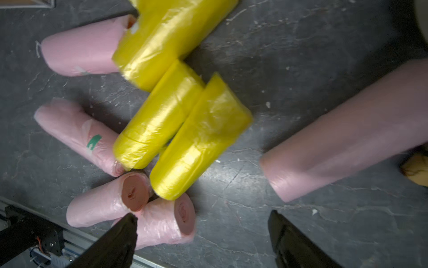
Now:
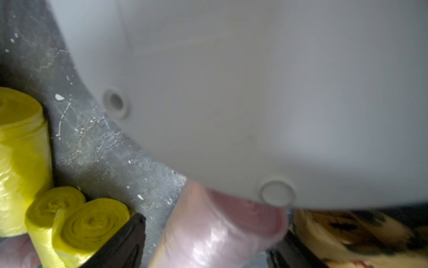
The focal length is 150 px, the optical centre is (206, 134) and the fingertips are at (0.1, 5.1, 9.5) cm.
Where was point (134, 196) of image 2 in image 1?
[262, 102]
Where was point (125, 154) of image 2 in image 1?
[289, 60]
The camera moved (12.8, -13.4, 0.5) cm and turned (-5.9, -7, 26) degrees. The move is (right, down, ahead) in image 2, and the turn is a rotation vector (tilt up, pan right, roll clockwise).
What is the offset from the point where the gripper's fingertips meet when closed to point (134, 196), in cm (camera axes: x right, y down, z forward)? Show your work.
In image 1: (262, 102)
Lens distortion: small
Corrected for the turn = (262, 102) rotated by (5.9, 7, -26) degrees = (260, 56)
Parallax in y = 56 − 196 = -140 px
Pixels from centre = 56 − 134 = -78 px
Depth = (focal length × move down − pixels from centre × move ahead) / parallax = (150 × (-13.4) − (-78) × 0.5) / (-140) = (-2010 − (-39)) / (-140) = -1971 / (-140) = 14.1 cm
Right of the camera ≈ -6.7 cm
Down from the camera ≈ 5.4 cm
Offset = (right, down, depth) − fingertips = (-6.7, 5.4, 14.1) − (0.1, 5.1, 9.5) = (-6.8, 0.3, 4.6) cm
Between the fingers? no
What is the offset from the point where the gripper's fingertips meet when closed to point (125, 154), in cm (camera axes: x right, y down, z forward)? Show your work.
In image 1: (289, 60)
Lens distortion: small
Corrected for the turn = (289, 60) rotated by (5.9, 7, -26) degrees = (269, -4)
Parallax in y = -4 − 154 = -158 px
Pixels from centre = -4 − 134 = -138 px
Depth = (focal length × move down − pixels from centre × move ahead) / parallax = (150 × (-13.4) − (-138) × 0.5) / (-158) = (-2010 − (-69)) / (-158) = -1941 / (-158) = 12.3 cm
Right of the camera = (x − centre x) × depth / focal length = (125 − 206) × 12.3 / 150 = -6.6 cm
Down from the camera = (y − centre y) × depth / focal length = (154 − 134) × 12.3 / 150 = 1.6 cm
Offset = (right, down, depth) − fingertips = (-6.6, 1.6, 12.3) − (0.1, 5.1, 9.5) = (-6.7, -3.5, 2.8) cm
Between the fingers? no
